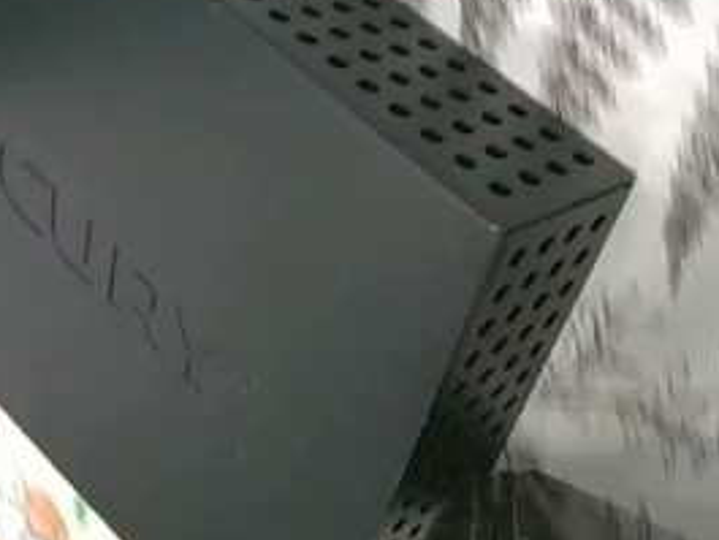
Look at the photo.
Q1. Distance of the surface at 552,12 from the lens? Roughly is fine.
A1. 12 cm.

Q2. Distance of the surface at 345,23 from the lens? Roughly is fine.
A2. 13 cm.

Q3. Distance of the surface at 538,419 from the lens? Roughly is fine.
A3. 14 cm.

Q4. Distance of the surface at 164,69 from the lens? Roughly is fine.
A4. 13 cm.

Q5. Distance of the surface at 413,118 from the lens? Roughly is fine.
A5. 12 cm.

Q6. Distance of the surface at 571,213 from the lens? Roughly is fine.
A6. 11 cm.

